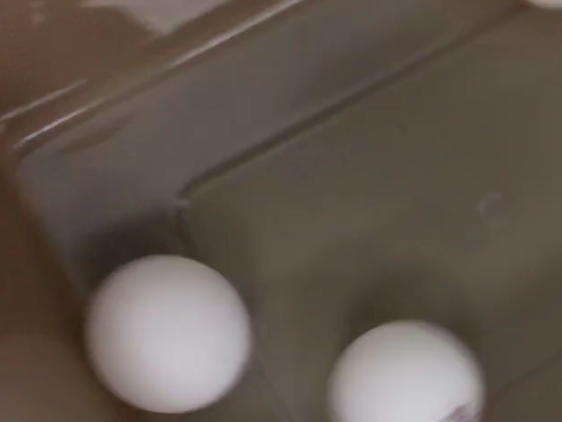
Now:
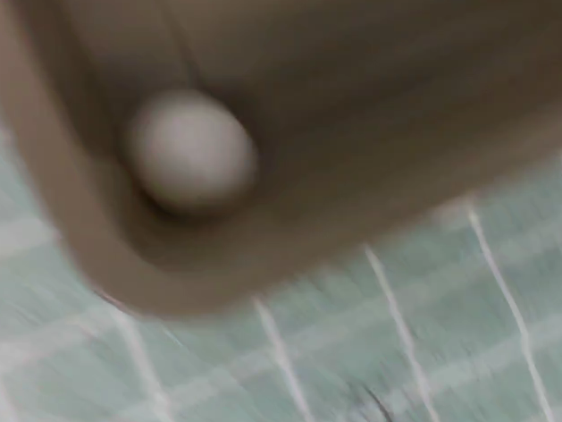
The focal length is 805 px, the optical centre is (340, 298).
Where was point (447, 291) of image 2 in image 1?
out of view
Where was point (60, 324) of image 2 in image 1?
out of view
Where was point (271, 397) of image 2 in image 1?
out of view
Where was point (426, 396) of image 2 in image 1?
out of view
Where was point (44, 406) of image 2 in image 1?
out of view
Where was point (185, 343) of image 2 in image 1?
out of view
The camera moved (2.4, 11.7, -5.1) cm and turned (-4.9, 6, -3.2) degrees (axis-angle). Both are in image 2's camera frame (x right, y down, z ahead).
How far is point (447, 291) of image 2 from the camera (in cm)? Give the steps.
In image 1: out of view, so can't triangulate
Depth by eye ≈ 31.6 cm
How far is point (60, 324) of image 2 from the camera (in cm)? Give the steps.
In image 1: out of view, so can't triangulate
Depth by eye ≈ 27.5 cm
